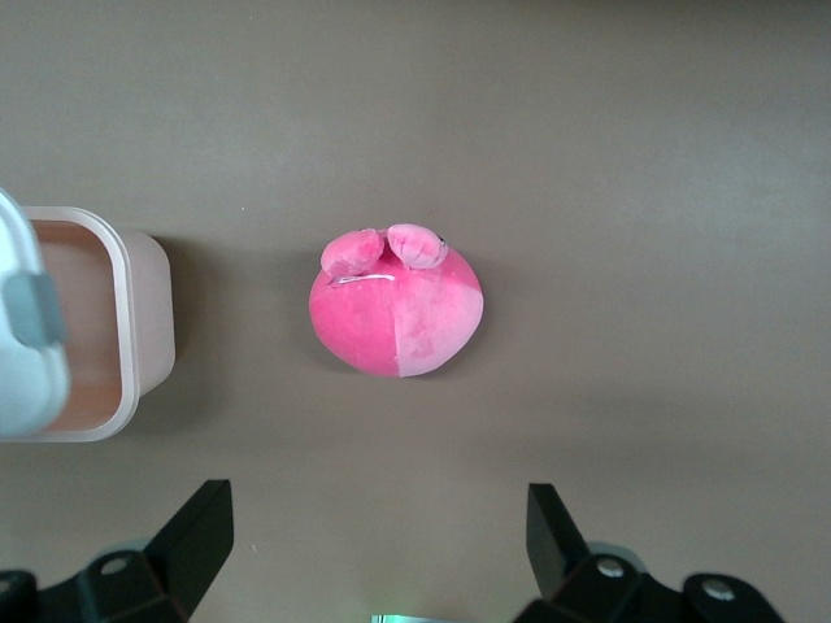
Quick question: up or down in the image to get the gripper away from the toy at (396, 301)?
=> down
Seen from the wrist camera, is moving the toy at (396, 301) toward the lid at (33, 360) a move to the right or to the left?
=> left
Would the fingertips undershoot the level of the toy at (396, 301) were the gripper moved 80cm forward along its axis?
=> No
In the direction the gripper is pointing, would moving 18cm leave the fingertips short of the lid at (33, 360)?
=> Yes
